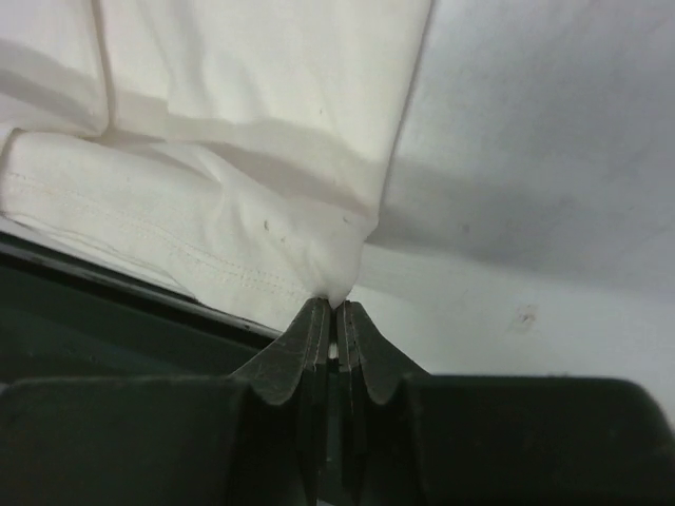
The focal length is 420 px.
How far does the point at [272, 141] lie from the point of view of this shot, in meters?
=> It's roughly 0.185 m from the lens.
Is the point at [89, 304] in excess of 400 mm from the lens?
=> Nope
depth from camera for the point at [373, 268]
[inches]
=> 8.2 in from the camera.
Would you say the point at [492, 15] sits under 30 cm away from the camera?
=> Yep
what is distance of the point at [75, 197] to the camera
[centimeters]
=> About 16.5 cm from the camera.
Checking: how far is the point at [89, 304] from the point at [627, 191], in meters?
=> 0.310 m or so.
